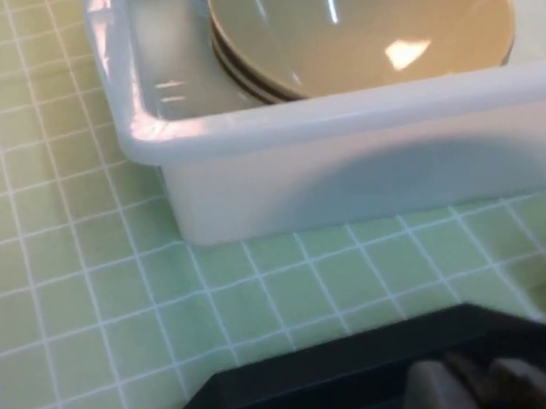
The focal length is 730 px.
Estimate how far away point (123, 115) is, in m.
0.43
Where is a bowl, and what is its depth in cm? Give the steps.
Pixel: (360, 4)
Opposite edges: (209, 8), (513, 8)
Apparent size = 513 - 209 = 304 px
Actual size ≈ 22.3 cm
Depth = focal length · actual size / apparent size = 730 · 22.3 / 304 = 53.5 cm
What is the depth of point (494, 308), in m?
0.50
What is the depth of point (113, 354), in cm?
49.5
